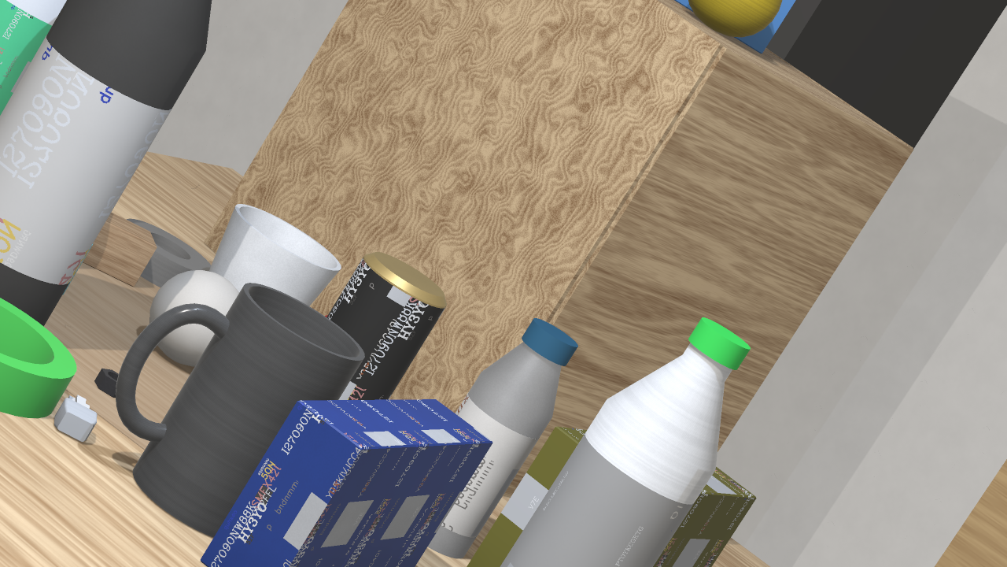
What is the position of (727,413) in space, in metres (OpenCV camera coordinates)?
(0.153, 0.088, 1.787)

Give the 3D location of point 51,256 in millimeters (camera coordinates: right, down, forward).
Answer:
(-238, -14, 1382)

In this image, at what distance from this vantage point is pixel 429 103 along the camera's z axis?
1.741 m

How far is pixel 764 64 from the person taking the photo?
1.668 meters

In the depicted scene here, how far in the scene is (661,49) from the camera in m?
1.625

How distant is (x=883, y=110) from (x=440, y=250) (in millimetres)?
1286

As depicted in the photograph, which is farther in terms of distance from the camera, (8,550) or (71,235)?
(71,235)

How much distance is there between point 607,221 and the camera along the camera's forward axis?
1619mm

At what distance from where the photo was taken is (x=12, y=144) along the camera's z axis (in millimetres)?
1369

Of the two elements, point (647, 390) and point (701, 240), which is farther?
point (701, 240)

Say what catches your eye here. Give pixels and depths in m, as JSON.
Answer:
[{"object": "bottle", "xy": [511, 424], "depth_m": 1.481}, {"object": "plug", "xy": [75, 418], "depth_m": 1.316}]

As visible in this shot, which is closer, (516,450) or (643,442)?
(643,442)

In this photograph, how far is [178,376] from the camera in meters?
1.518

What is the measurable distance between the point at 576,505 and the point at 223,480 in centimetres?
18.7

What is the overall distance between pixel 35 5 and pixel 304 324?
0.772 feet

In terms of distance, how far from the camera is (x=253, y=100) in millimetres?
4968

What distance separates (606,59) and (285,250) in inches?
9.32

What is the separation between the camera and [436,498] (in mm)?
1365
